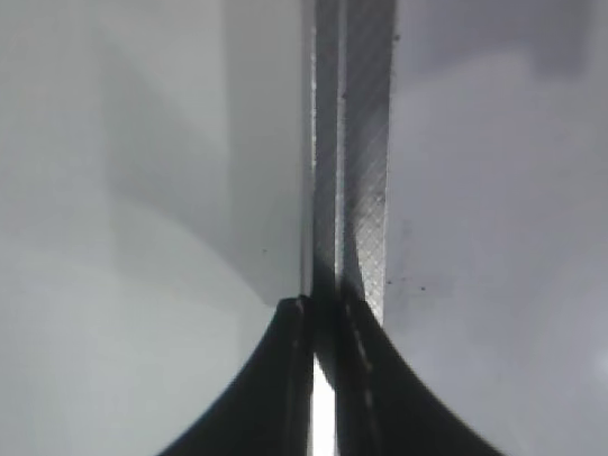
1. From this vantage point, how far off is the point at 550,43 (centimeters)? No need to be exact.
11 cm
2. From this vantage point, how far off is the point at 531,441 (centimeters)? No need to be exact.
15 cm
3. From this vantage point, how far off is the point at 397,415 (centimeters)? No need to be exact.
8 cm
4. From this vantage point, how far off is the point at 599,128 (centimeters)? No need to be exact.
12 cm
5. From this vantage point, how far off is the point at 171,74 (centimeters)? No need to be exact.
11 cm
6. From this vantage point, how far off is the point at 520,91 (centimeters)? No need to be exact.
11 cm
